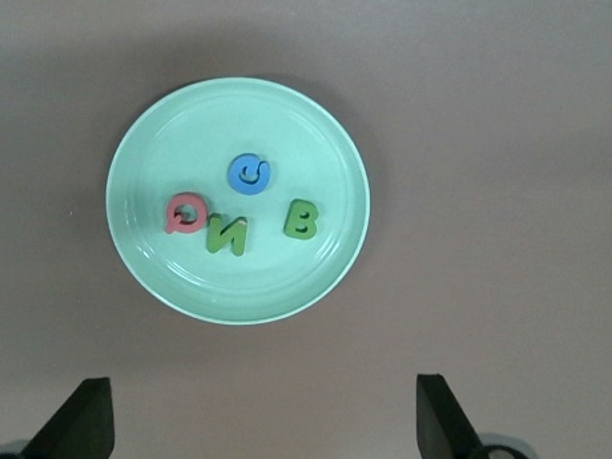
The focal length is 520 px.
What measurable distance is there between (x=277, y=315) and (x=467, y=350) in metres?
0.18

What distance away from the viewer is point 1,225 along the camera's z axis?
0.41 metres

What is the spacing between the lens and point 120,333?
45.3 centimetres

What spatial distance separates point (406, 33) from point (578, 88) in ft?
0.47

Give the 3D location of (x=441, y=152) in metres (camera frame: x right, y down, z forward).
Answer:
(0.107, -0.062, 0.407)

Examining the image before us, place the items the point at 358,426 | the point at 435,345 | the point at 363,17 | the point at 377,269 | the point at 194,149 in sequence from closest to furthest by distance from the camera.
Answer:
1. the point at 363,17
2. the point at 194,149
3. the point at 377,269
4. the point at 435,345
5. the point at 358,426

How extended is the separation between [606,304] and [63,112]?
48.8 cm

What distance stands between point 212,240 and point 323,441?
0.24 m

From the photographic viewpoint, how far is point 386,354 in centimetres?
47.7

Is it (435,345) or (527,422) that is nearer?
(435,345)

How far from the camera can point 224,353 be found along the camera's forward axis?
0.47m

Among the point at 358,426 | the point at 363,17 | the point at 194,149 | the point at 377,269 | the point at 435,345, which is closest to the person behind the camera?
the point at 363,17

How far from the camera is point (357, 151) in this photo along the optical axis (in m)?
0.38

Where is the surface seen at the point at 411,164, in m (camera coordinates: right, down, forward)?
(0.084, -0.052, 0.410)

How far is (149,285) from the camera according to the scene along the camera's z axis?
40.8cm

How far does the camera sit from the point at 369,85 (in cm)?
38.4

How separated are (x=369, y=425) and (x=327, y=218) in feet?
0.72

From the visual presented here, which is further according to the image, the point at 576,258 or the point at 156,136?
the point at 576,258

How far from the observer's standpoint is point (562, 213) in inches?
17.09

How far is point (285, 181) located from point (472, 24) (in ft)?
0.60

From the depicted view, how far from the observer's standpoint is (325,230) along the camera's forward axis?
42.0 cm

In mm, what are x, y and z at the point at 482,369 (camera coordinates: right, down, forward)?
(164, 130, 490)

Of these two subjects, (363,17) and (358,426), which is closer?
(363,17)
